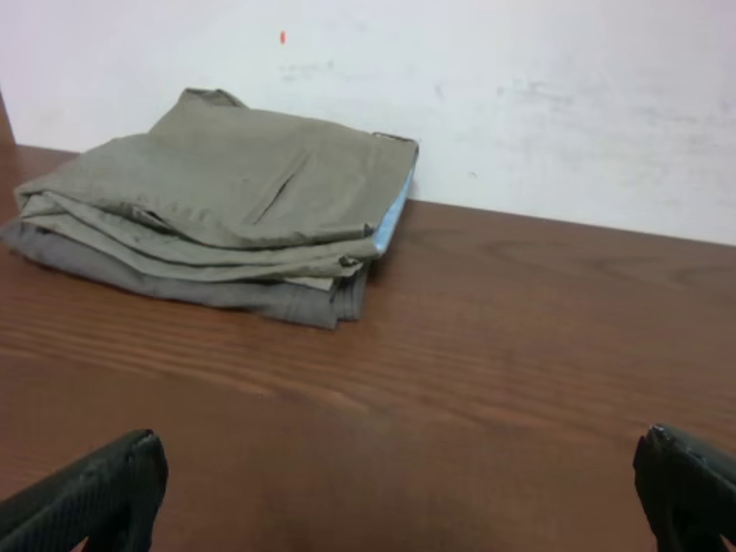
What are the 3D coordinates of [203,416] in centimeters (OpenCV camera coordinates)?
(-9.9, 8.5, 30.7)

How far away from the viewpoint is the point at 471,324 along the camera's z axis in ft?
1.323

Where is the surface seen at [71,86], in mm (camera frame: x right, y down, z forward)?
(-346, -222, 603)

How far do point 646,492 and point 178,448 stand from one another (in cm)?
25.9

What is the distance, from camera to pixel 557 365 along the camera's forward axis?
36.5cm

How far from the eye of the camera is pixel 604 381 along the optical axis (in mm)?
355

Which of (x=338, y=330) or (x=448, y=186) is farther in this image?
(x=448, y=186)

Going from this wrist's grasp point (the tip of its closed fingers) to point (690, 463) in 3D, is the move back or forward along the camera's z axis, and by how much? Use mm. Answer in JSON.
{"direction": "back", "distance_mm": 20}

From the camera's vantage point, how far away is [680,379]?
360 mm

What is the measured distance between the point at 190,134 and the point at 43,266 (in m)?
0.187

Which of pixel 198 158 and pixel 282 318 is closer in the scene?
pixel 282 318

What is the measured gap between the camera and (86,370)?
0.333 metres

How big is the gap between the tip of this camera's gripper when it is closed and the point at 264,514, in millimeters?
192

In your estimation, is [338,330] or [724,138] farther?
[724,138]

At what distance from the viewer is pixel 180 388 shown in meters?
0.324

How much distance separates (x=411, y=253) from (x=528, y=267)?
11.8cm

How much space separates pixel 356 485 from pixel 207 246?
226 millimetres

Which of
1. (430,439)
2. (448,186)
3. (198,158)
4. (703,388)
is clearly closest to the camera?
(430,439)

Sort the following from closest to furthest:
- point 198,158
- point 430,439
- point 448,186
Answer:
1. point 430,439
2. point 198,158
3. point 448,186

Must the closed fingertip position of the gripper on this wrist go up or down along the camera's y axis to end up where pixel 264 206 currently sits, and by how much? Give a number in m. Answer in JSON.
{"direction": "up", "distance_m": 0.096}

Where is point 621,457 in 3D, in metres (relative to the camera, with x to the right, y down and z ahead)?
(0.157, 0.113, 0.296)

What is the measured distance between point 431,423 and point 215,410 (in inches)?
5.27

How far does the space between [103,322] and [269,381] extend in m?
0.137

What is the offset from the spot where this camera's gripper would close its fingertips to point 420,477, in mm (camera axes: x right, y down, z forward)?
(24, 80, 183)

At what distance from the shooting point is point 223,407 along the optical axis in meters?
0.314

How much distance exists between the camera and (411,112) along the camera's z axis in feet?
1.807

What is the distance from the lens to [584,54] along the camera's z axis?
0.489m
